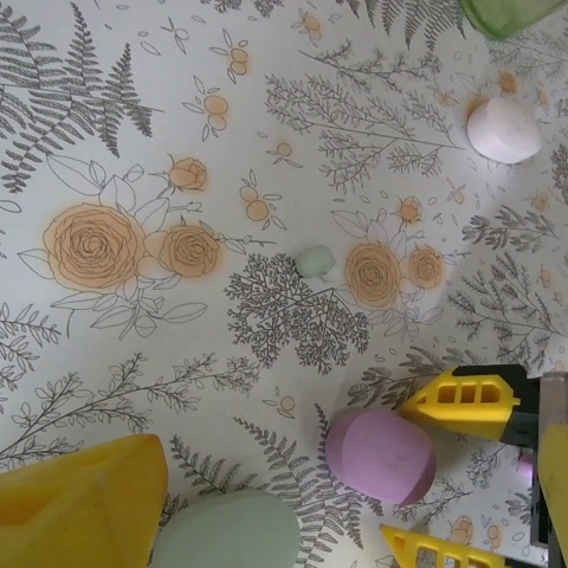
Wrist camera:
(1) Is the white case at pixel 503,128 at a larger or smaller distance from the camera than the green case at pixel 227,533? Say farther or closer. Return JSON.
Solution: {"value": "farther"}
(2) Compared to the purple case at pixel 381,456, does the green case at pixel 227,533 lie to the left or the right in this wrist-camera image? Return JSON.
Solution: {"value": "left"}
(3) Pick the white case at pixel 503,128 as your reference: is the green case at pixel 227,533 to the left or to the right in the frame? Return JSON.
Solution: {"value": "left"}
